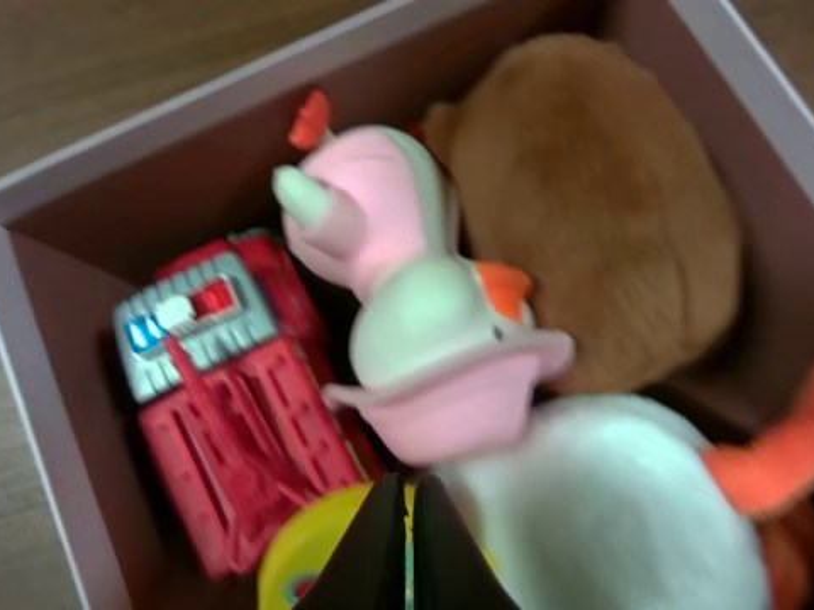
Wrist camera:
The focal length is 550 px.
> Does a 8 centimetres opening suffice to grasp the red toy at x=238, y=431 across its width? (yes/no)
Yes.
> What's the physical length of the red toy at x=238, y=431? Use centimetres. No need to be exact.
Somewhere around 8 centimetres.
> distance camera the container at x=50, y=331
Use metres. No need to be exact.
Roughly 0.14 metres.
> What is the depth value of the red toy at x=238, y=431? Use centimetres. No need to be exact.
14 centimetres.
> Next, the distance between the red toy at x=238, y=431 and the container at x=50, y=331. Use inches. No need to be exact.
About 2 inches apart.
